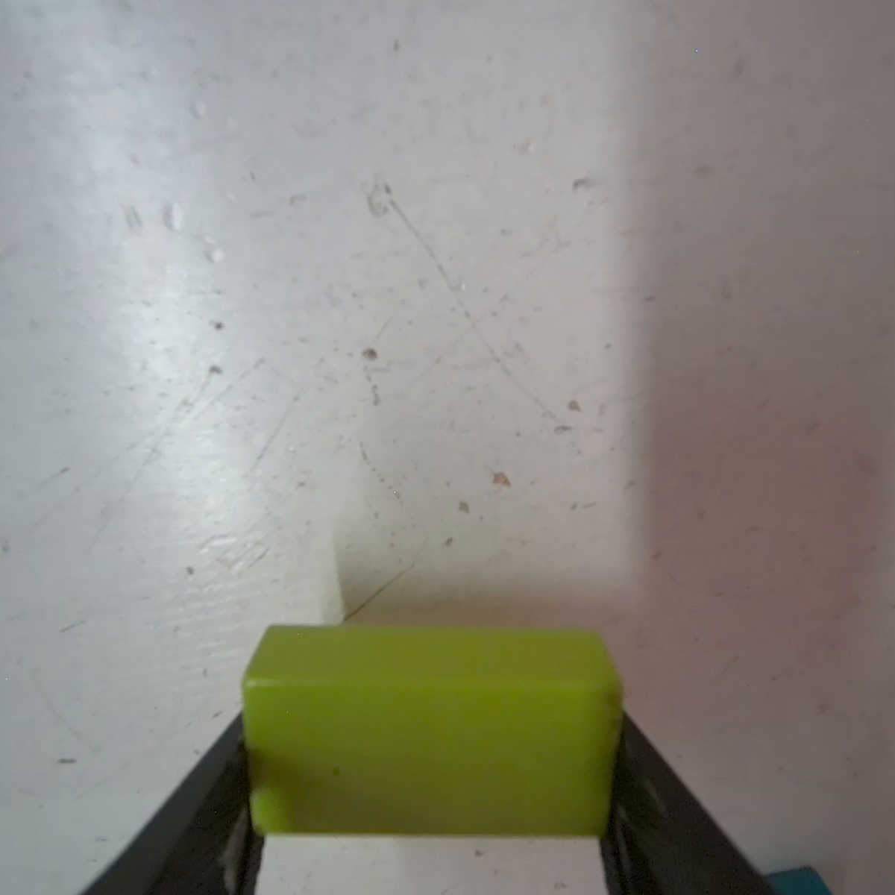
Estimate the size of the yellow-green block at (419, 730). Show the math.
Actual size ≈ 6.0 cm
Edges: (244, 730), (618, 732)
Size in pixels = √((618 - 244)² + (732 - 730)²) = 374 px
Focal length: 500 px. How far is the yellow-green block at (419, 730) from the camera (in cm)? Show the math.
Depth = focal length · actual size / size in pixels = 500 · 6.0 / 374 = 8.0 cm
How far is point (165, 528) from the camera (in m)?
0.105
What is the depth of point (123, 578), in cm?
10.9
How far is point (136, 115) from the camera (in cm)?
8.4
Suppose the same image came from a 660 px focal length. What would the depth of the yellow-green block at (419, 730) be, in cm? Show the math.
Depth = focal length · actual size / size in pixels = 660 · 6.0 / 374 = 10.6 cm
